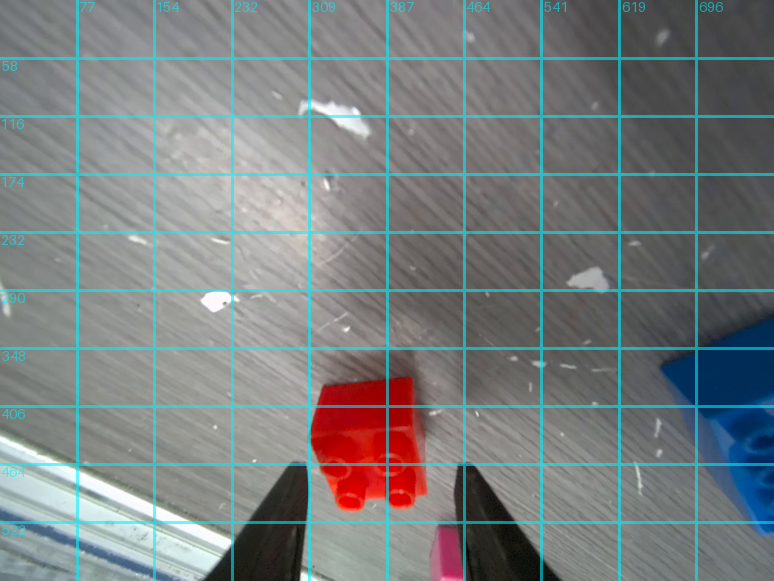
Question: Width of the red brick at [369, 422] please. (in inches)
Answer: approx. 1.3 in

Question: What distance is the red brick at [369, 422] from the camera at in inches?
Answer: approx. 3.8 in

